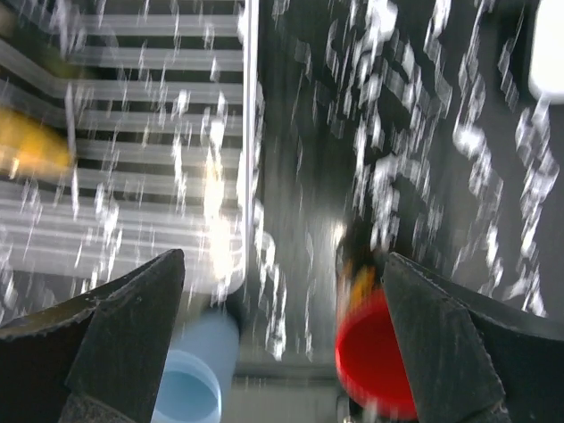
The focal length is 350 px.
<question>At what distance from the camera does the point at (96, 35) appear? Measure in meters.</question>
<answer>0.360 m.</answer>
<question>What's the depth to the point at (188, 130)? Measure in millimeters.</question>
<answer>367 mm.</answer>
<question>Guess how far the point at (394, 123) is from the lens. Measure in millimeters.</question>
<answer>333 mm.</answer>
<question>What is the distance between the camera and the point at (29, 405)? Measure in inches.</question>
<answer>2.5 in.</answer>
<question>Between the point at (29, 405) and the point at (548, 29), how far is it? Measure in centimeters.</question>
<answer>37.1 cm.</answer>
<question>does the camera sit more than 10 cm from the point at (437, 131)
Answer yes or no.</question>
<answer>Yes.</answer>
